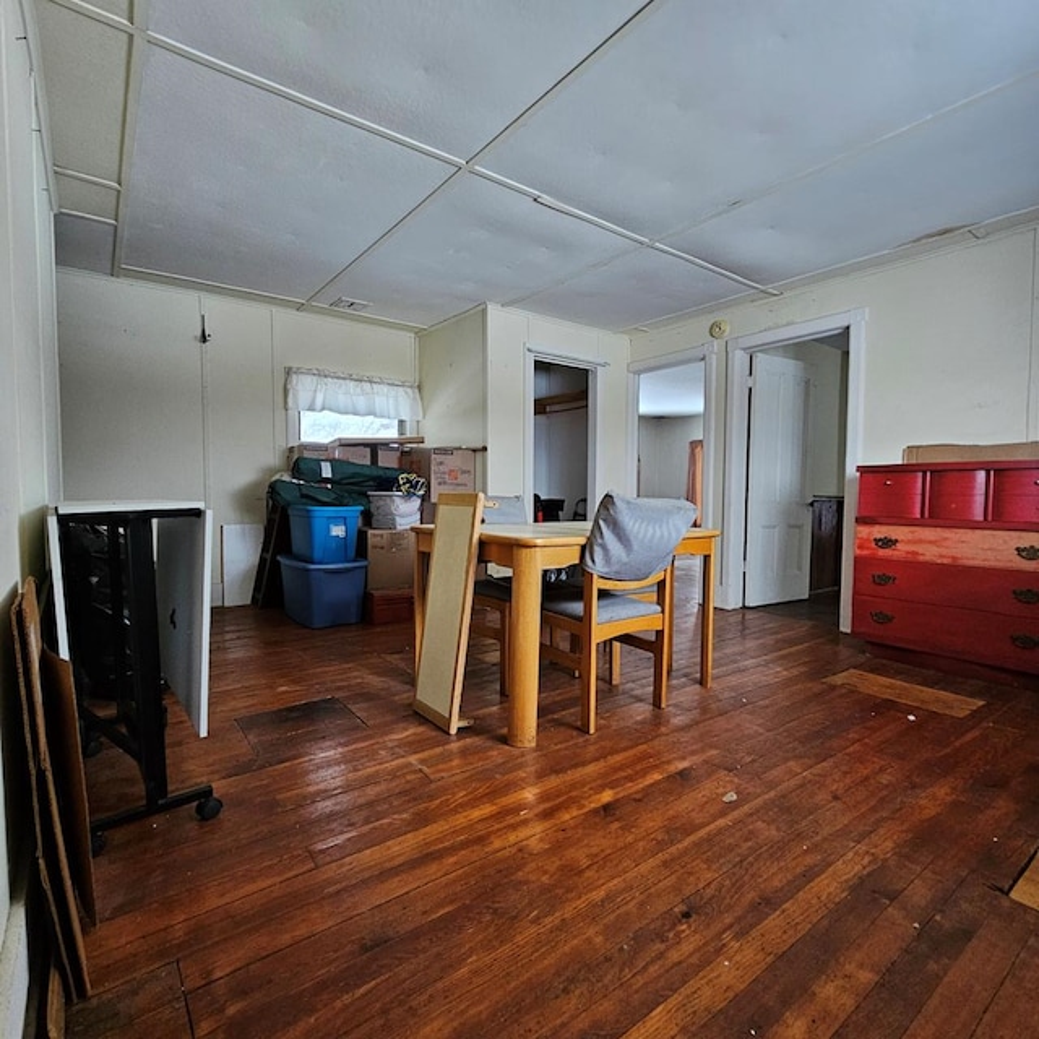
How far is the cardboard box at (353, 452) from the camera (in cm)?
466.0
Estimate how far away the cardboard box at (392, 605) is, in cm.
389.0
